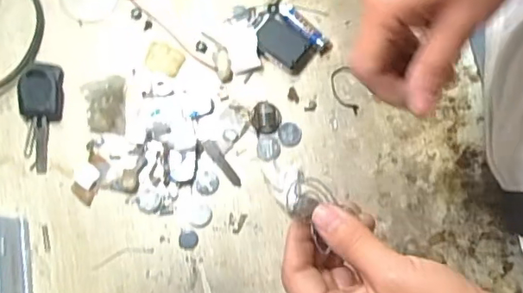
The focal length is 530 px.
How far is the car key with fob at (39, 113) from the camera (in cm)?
42.9
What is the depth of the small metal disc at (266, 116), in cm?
44.0
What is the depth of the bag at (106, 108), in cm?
43.6
